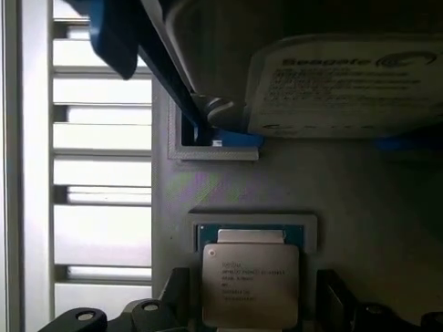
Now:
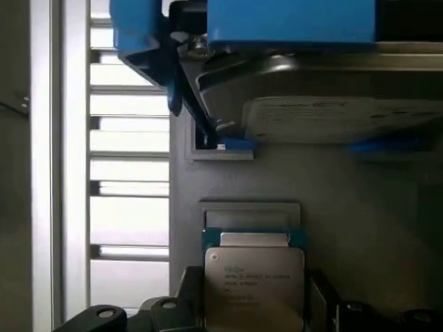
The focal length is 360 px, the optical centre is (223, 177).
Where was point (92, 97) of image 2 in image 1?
[56, 81]
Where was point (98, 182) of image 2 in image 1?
[66, 188]
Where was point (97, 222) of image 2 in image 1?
[64, 235]
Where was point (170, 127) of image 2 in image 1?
[153, 119]
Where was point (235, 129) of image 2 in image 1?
[236, 114]
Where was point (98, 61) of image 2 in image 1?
[64, 37]
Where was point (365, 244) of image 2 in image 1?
[397, 265]
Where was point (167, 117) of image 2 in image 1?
[148, 106]
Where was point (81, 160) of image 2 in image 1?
[42, 159]
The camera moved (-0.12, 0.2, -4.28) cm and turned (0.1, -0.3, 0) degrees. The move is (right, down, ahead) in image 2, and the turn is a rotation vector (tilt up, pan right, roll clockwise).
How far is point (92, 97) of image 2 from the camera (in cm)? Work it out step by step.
In image 1: (56, 81)
Lens distortion: small
Without the rotation = (56, 81) rotated by (-0.1, 0.3, 0) degrees = (58, 82)
Disparity in x = 58 − 92 = -34 px
Pixels from centre = 58 − 223 = -165 px
Depth = (focal length × move right − pixels from centre × move ahead) ÷ disparity = (360 × (-0.12) − (-165) × (-4.28)) ÷ (-34) = (-43.2 − 706.2) ÷ (-34) = -749.4 ÷ (-34) = 22.0 cm
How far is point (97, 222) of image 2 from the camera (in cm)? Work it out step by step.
In image 1: (64, 235)
Lens distortion: small
Without the rotation = (64, 235) rotated by (-0.1, 0.3, 0) degrees = (66, 236)
Disparity in x = 66 − 97 = -31 px
Pixels from centre = 66 − 223 = -157 px
Depth = (focal length × move right − pixels from centre × move ahead) ÷ disparity = (360 × (-0.12) − (-157) × (-4.28)) ÷ (-31) = (-43.2 − 671.96) ÷ (-31) = -715.16 ÷ (-31) = 23.1 cm
